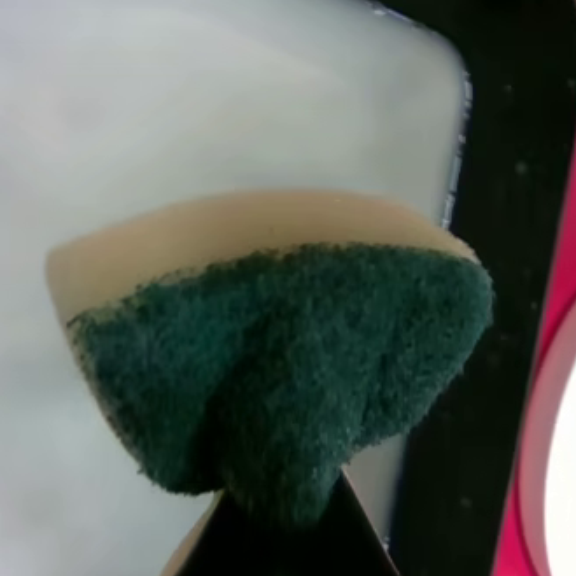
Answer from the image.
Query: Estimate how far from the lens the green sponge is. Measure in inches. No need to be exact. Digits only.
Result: 3
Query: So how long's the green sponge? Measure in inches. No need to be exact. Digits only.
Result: 2
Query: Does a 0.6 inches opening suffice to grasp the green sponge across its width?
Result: No.
